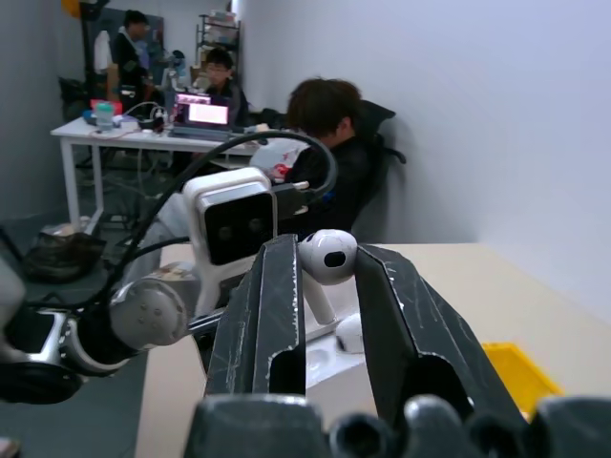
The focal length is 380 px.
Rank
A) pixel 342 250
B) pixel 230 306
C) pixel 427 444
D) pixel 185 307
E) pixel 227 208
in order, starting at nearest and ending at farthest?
1. pixel 427 444
2. pixel 230 306
3. pixel 342 250
4. pixel 227 208
5. pixel 185 307

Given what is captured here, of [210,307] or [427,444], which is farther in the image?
[210,307]

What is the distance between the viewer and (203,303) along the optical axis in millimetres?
220

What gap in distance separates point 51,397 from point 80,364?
0.037 m

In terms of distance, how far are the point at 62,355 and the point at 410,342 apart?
0.344m

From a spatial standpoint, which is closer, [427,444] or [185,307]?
[427,444]

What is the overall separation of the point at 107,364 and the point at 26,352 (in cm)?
6.2

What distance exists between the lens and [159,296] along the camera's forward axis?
10.92 inches

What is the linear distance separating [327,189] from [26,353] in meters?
0.276

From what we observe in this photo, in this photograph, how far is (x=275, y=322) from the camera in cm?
6.3

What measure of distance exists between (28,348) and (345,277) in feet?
1.049

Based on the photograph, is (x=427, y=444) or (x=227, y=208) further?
(x=227, y=208)

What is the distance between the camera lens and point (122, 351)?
309 mm

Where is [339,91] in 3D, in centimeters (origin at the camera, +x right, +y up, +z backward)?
(13.4, 47.3, -130.2)

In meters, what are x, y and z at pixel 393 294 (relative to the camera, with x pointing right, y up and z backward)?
(0.018, -0.013, -0.071)

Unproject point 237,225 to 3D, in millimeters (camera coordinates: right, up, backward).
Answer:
(-34, 1, -203)

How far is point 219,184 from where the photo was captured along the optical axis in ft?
0.655

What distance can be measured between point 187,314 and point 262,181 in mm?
132

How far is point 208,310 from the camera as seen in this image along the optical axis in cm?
22.0

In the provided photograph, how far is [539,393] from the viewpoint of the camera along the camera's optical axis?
399mm

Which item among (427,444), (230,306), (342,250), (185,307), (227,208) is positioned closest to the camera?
(427,444)

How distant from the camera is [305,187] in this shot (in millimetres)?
233

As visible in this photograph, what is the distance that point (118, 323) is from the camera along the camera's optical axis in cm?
29.5
